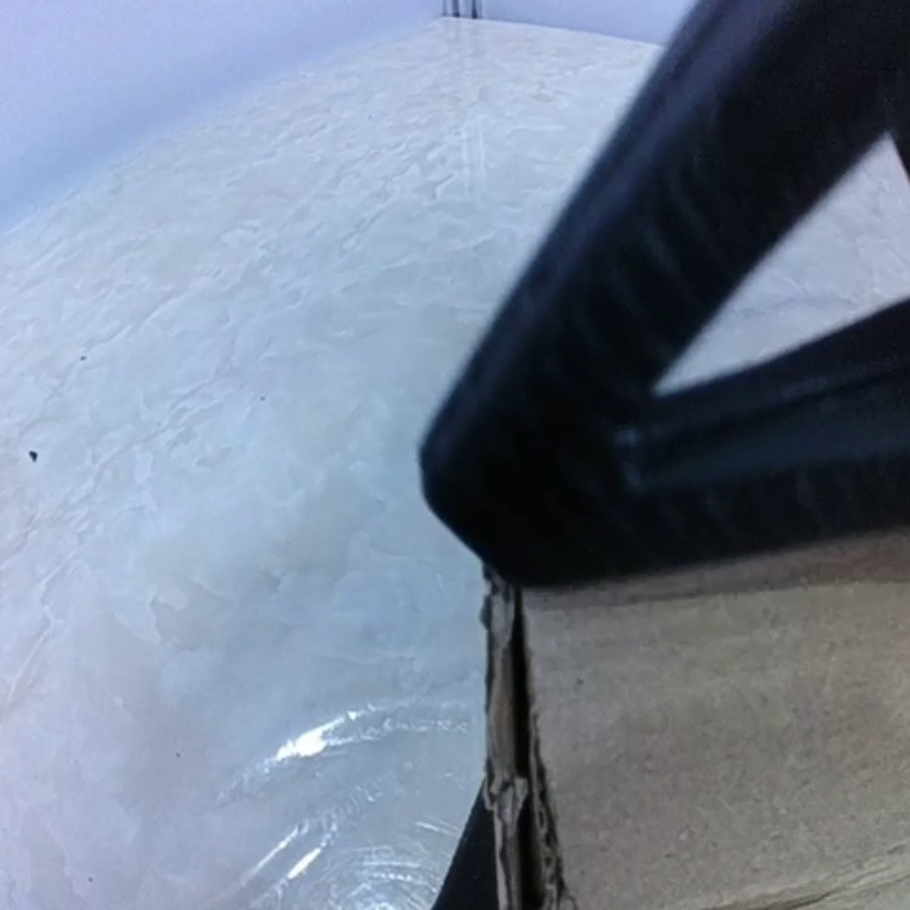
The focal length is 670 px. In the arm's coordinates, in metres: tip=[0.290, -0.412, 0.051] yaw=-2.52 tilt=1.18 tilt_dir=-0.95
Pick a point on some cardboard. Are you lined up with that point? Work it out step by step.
Cardboard: pixel (878, 721)
Spot straight below the gripper: (542, 831)
Offset right in the picture ≈ 0.080 m
Offset up in the picture ≈ 0.018 m
Picture right, in the arm's axes = (cos(yaw), sin(yaw)) = (cos(-2.52), sin(-2.52)) = (-0.813, -0.582)
Picture up, in the arm's axes = (-sin(yaw), cos(yaw)) = (0.582, -0.813)
Move = offset right × picture right + offset up × picture up = 0.080 × (-0.813, -0.582) + 0.018 × (0.582, -0.813) = (-0.055, -0.061) m
Goal = tip + move = (0.290, -0.412) + (-0.055, -0.061) = (0.235, -0.473) m
Distance to move = √((-0.055)² + (-0.061)²) = 0.082 m
Lined up (within 0.02 m)? 0.082 ≥ 0.02, so no
